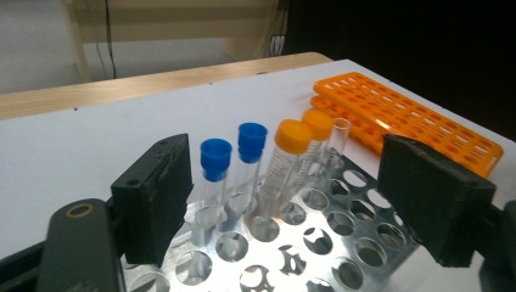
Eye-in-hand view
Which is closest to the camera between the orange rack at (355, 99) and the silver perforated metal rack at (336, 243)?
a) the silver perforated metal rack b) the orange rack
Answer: a
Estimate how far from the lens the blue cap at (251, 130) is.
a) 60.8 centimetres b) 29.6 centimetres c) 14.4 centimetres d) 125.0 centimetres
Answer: c
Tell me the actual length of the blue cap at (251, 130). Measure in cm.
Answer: 2.2 centimetres.
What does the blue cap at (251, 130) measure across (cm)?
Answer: 1.4 centimetres.
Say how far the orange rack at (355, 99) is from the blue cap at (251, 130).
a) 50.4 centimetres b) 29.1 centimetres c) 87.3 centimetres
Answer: b
